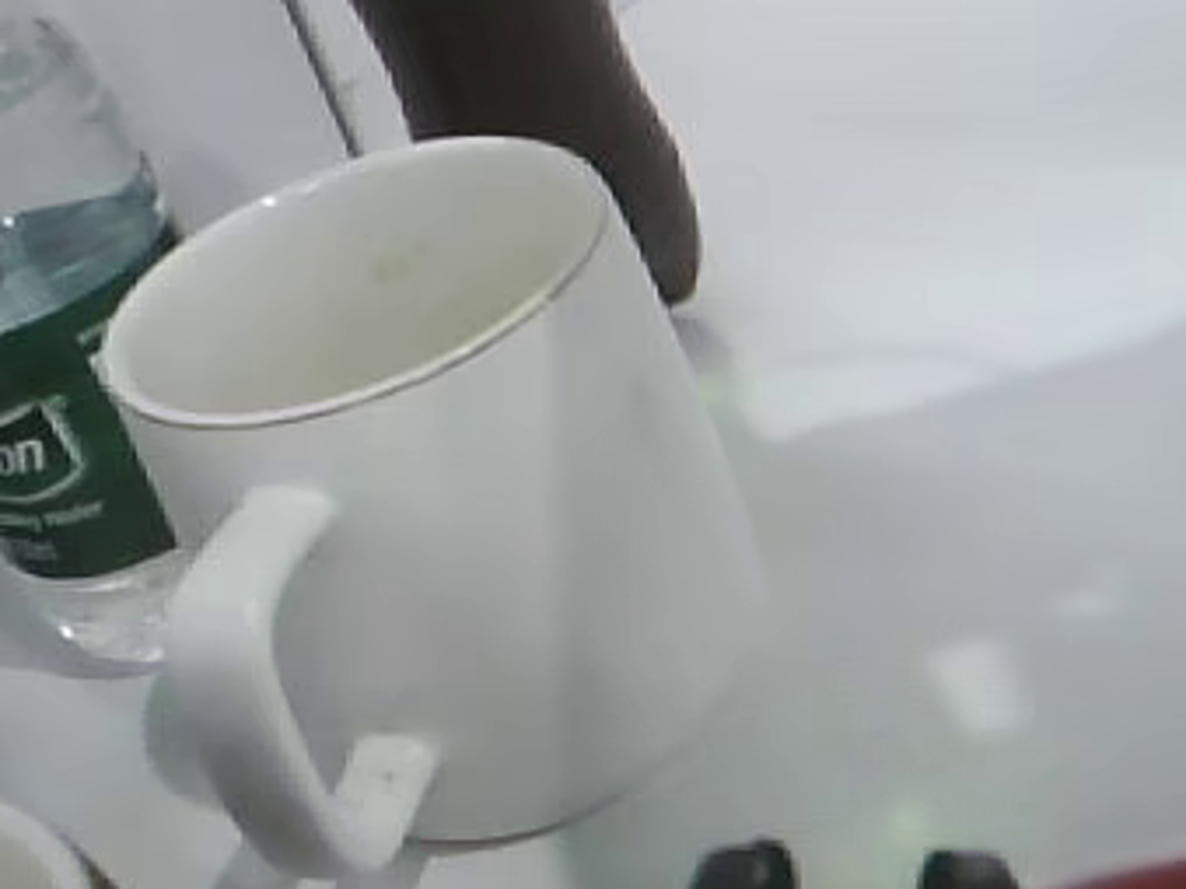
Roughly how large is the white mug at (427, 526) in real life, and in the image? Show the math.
True size: about 11.3 cm
Edges: (302, 183), (538, 831)
Apparent size = sqrt((538 - 302)^2 + (831 - 183)^2) = 690 px
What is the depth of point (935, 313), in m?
0.365
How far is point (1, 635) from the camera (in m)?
0.348
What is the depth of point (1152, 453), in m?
0.313
